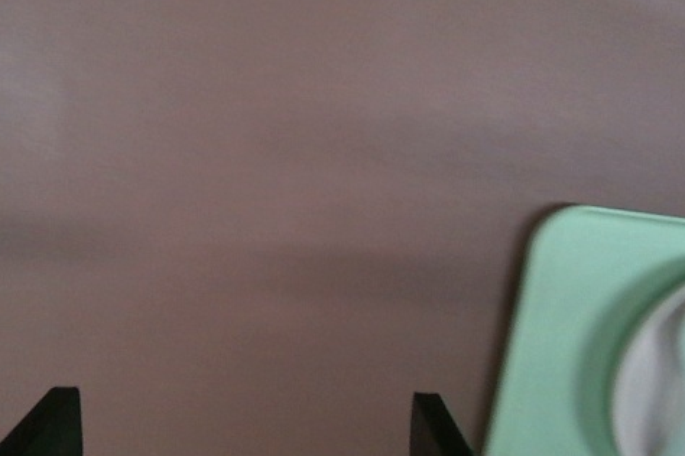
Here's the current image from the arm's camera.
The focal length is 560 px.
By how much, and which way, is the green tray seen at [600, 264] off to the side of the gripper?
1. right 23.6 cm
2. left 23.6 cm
1.

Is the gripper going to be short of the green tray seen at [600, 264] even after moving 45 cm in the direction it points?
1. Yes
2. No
2.

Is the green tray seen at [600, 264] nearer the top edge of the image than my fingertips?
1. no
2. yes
2.

